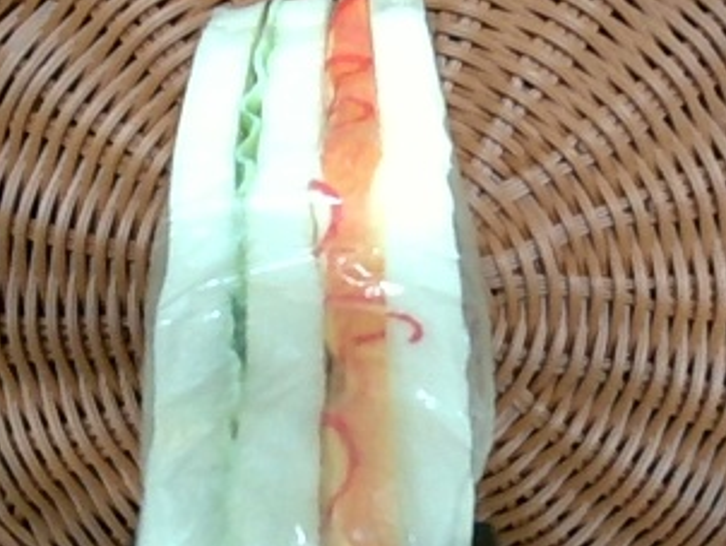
Q: Estimate depth: point (662, 297). (in centimeters)
A: 21.6 cm.
Q: How far is point (530, 126) from where the picture was taken? (in centimeters)
A: 21.6 cm.
Q: For this image, determine the depth of point (155, 39). (in centimeters)
A: 21.4 cm.
Q: Say the depth of point (39, 232). (in centimeters)
A: 22.0 cm.
Q: I'd like to know the distance between point (155, 39) and point (662, 297). (in centimeters)
A: 13.2 cm.
Q: How far is point (46, 109) from me, looking through this camera? (in centimeters)
A: 21.5 cm.
Q: In the actual world, point (138, 119) is how far from point (46, 109)? (in centimeters)
A: 2.1 cm.
Q: How far is point (39, 232) located from point (530, 126)? (in centimeters)
A: 11.7 cm.
